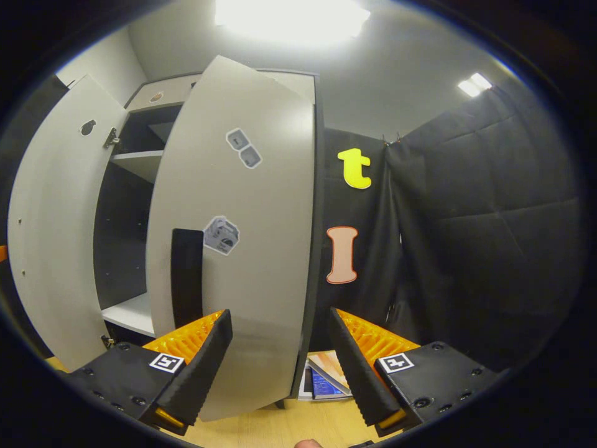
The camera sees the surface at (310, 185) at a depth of 36.6 centimeters.
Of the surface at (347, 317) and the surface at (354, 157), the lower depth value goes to the surface at (347, 317).
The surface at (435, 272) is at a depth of 70.0 centimeters.
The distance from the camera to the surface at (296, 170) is 35.2 centimeters.
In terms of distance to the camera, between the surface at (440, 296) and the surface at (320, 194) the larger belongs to the surface at (440, 296).
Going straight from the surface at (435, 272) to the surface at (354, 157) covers 83.8 centimeters.
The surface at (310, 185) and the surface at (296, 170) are 3.9 centimeters apart.
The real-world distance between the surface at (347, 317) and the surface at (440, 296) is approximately 81.3 centimeters.
